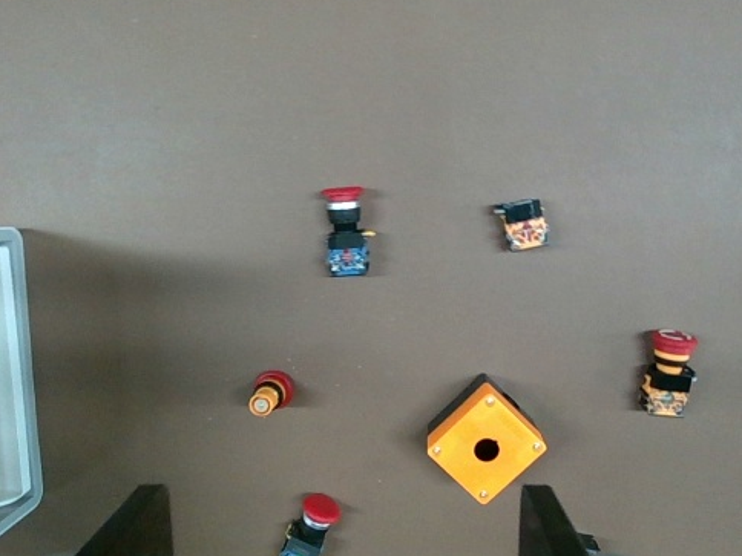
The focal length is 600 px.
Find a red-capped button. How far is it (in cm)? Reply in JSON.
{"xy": [321, 509], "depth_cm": 57.3}
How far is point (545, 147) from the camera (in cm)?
52.4
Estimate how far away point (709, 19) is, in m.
0.498
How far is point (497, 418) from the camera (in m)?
0.505
